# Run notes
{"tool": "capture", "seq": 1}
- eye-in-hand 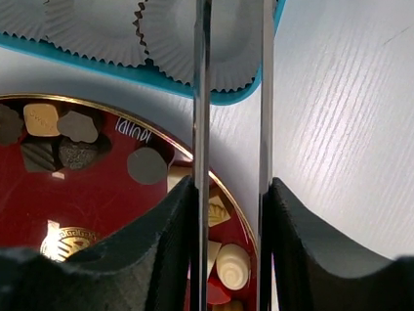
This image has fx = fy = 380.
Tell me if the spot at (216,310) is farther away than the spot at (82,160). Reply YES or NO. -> YES.
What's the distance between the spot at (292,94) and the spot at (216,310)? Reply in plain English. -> The estimated distance from the spot at (216,310) to the spot at (292,94) is 7 in.
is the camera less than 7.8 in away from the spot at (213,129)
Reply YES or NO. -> NO.
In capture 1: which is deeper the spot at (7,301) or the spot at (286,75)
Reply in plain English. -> Of the spot at (7,301) and the spot at (286,75), the one with the larger depth is the spot at (286,75).
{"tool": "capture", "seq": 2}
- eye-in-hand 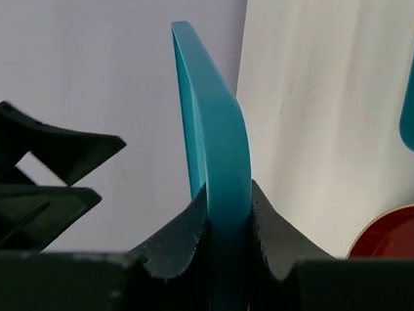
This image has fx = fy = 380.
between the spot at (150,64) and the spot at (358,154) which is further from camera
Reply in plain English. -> Of the spot at (150,64) and the spot at (358,154), the one farther from the camera is the spot at (150,64).
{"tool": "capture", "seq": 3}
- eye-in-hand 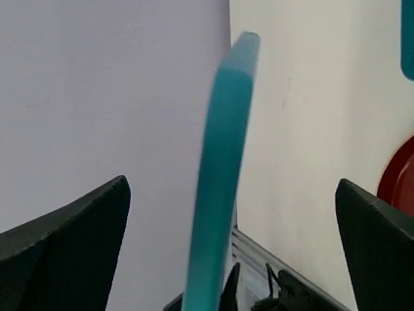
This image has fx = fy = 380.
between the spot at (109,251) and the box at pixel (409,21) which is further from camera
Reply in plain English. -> From the camera's viewpoint, the farther of the spot at (109,251) and the box at pixel (409,21) is the box at pixel (409,21).
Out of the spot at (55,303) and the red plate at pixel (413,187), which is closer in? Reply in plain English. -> For the spot at (55,303) versus the red plate at pixel (413,187), closer to the camera is the spot at (55,303).
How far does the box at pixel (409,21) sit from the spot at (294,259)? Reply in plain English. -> Between the spot at (294,259) and the box at pixel (409,21), the distance is 20 in.
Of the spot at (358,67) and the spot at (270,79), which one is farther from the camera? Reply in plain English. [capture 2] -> Of the spot at (270,79) and the spot at (358,67), the one farther from the camera is the spot at (270,79).
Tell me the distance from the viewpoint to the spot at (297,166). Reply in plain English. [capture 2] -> From the look of it, the spot at (297,166) is 22 in from the camera.
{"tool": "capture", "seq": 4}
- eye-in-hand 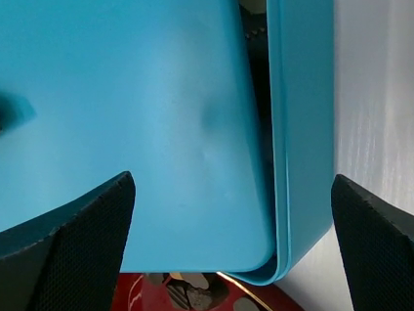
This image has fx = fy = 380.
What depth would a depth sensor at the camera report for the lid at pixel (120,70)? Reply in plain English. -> The lid at pixel (120,70) appears at a camera distance of 7 in.
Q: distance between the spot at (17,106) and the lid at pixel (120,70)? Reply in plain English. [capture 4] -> Measured in 3D, the distance from the spot at (17,106) to the lid at pixel (120,70) is 3 in.
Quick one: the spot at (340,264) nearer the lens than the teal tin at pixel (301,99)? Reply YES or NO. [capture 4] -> NO.
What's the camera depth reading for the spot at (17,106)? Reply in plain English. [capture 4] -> Measured from the camera, the spot at (17,106) is 8 in away.
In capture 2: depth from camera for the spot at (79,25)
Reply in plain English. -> The distance between the lens and the spot at (79,25) is 27 in.
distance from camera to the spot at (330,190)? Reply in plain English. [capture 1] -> From the lens, the spot at (330,190) is about 11 in away.
